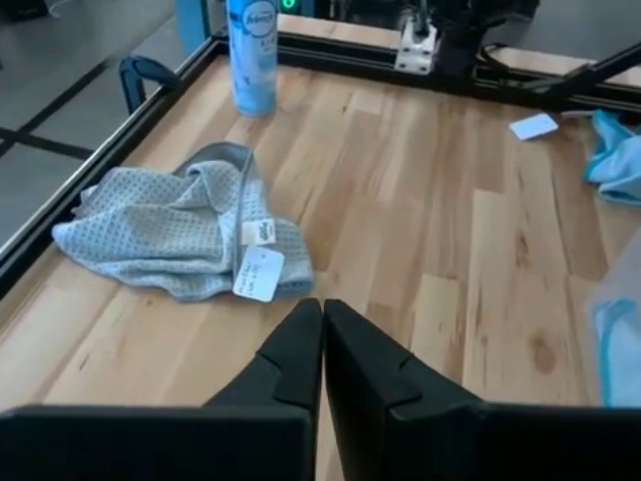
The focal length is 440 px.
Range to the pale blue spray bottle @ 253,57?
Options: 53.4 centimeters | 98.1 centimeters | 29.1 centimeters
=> 53.4 centimeters
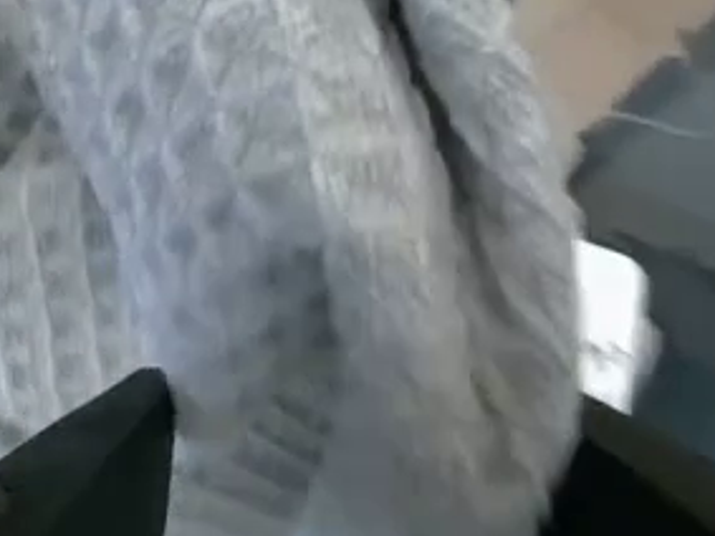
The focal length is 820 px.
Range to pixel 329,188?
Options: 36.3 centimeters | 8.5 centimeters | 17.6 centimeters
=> 8.5 centimeters
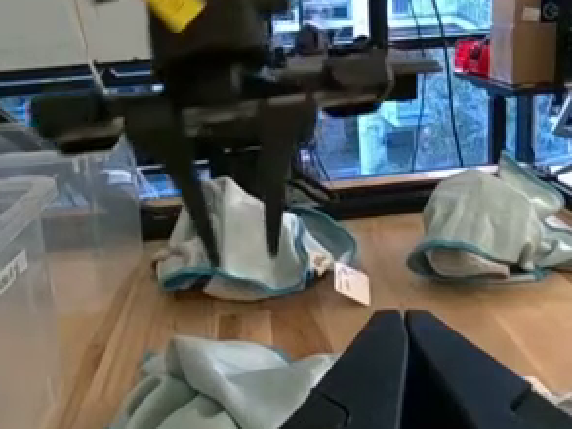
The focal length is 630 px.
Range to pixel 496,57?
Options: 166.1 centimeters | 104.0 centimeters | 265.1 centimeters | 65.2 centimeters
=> 265.1 centimeters
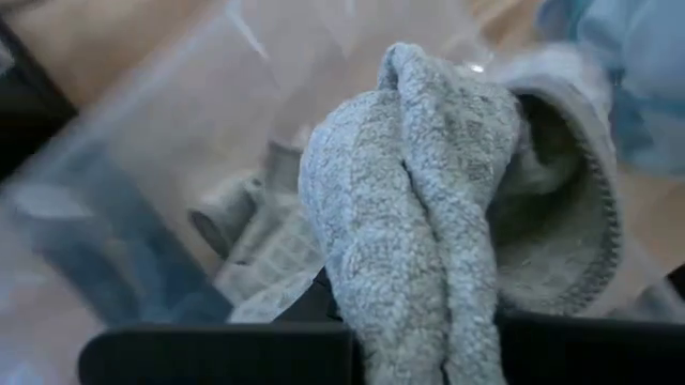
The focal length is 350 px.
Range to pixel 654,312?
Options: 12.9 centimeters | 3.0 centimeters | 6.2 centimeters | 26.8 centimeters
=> 26.8 centimeters
